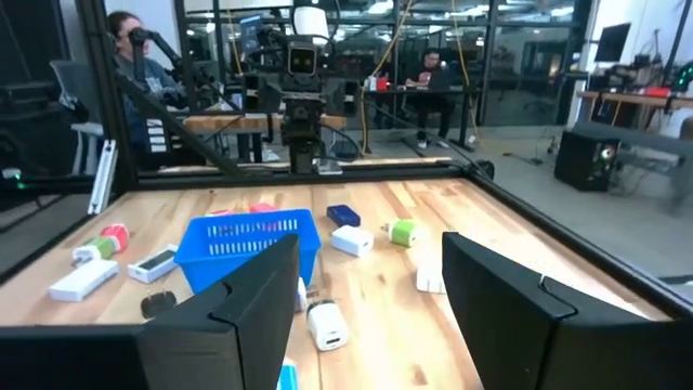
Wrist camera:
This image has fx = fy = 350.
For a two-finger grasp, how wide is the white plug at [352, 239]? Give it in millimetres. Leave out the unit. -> 39
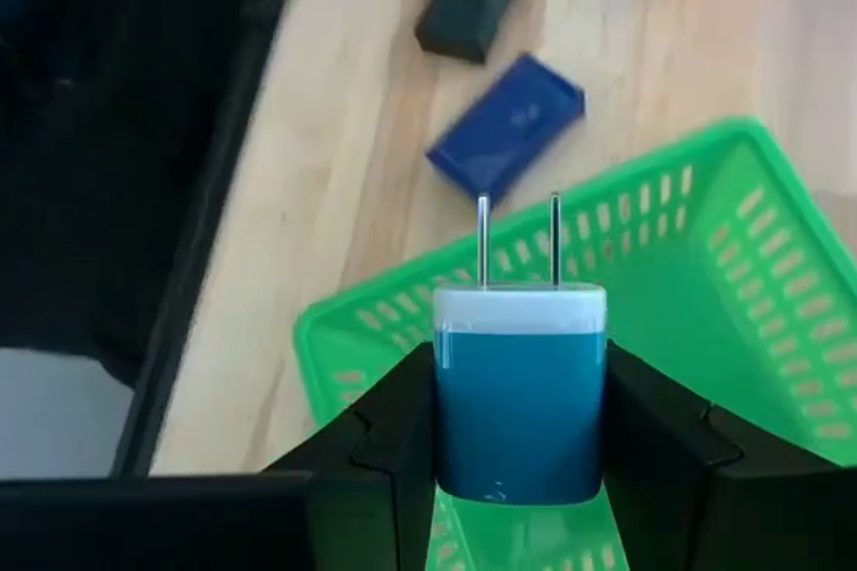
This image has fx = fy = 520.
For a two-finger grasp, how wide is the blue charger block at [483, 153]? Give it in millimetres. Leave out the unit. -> 36
